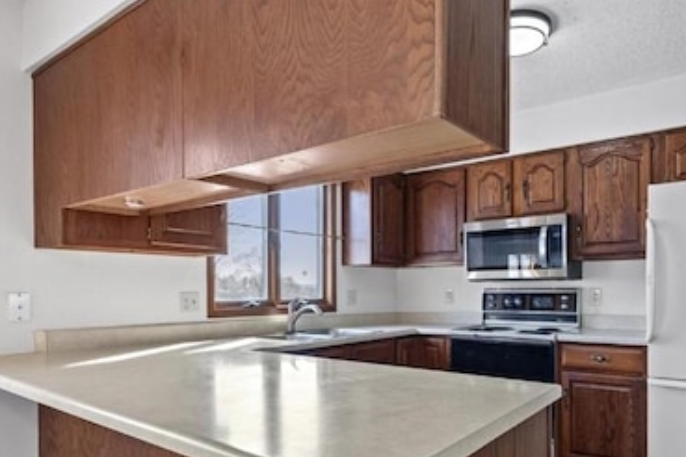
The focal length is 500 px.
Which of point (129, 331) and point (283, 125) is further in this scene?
point (129, 331)

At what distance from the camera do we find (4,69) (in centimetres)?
224

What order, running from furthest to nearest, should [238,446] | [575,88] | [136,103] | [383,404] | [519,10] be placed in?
[575,88] > [519,10] > [136,103] > [383,404] > [238,446]

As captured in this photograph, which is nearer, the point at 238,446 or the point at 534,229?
the point at 238,446

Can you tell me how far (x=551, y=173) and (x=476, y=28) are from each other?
2.39 metres

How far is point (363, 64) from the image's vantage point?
1.06 m

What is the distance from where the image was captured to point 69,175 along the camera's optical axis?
6.61ft

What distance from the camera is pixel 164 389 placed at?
4.25 ft

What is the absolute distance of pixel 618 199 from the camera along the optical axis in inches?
113

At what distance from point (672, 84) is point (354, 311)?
8.33 feet

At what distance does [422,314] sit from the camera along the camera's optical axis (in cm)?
405

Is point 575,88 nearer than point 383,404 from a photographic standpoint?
No

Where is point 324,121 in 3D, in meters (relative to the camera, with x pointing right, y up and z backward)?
(-0.03, 0.22, -1.13)

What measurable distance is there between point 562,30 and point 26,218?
2485 mm

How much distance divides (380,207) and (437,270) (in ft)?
2.50

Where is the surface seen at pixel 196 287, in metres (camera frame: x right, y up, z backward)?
(-0.75, -0.33, -2.68)

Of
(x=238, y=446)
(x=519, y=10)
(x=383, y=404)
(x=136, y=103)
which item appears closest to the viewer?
(x=238, y=446)

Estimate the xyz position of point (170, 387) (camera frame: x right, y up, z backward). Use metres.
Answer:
(-0.45, -0.43, -1.32)

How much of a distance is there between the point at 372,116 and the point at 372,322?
10.1 ft

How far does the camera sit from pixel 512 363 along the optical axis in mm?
2875

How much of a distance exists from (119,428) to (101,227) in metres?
1.32

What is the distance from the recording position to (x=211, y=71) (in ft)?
4.69

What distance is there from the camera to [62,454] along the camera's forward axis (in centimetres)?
195
